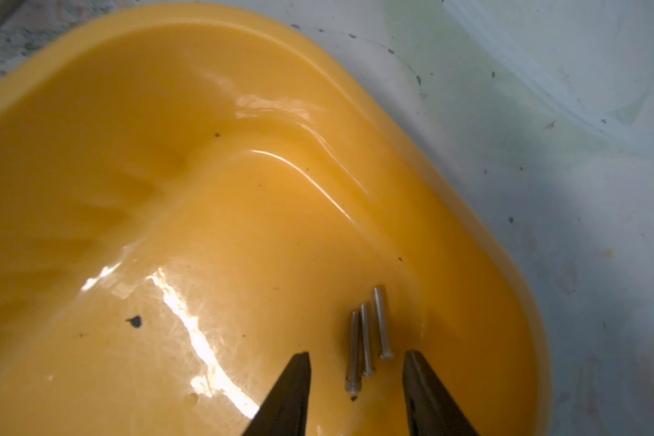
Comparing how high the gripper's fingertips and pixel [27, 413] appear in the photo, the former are higher.
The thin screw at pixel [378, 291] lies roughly 4.1cm from the fingertips.
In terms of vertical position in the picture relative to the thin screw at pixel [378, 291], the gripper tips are further down.
